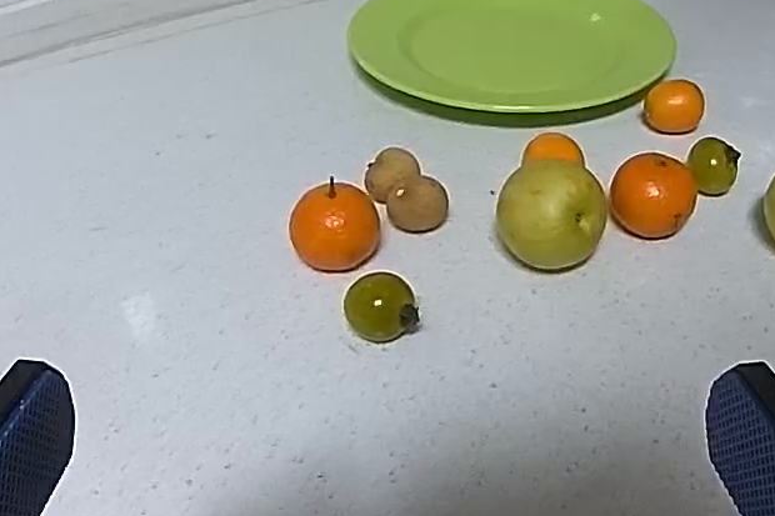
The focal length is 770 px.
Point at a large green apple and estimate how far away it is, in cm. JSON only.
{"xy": [553, 216], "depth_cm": 32.0}
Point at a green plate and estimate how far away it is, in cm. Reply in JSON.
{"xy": [513, 41], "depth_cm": 52.6}
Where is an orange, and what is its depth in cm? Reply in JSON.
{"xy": [334, 226], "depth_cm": 33.6}
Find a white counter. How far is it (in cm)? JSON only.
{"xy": [175, 426], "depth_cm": 27.9}
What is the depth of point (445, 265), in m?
0.350
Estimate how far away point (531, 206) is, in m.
0.324
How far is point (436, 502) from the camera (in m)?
0.247
